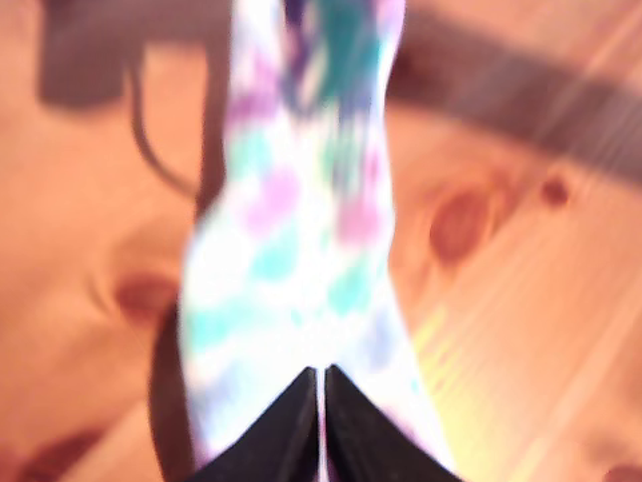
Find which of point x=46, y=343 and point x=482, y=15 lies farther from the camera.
point x=482, y=15

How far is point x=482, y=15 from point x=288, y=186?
I get 0.15m.

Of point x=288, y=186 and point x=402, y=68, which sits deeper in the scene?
I think point x=402, y=68.

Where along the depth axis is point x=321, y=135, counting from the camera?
About 0.19m from the camera.

